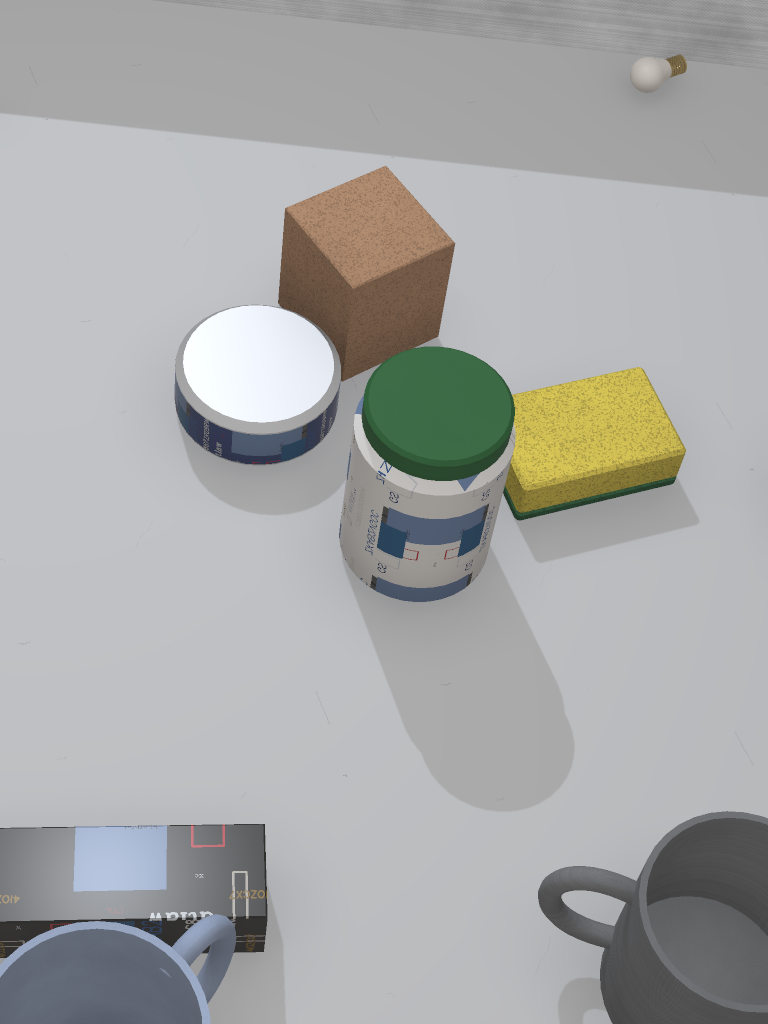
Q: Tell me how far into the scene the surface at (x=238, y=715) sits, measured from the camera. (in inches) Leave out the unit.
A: 35.1
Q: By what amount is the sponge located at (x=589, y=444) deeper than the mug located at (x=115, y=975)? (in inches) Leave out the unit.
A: 8.7
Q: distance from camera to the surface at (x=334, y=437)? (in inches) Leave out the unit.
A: 39.0
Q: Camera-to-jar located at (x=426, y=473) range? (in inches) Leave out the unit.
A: 33.4
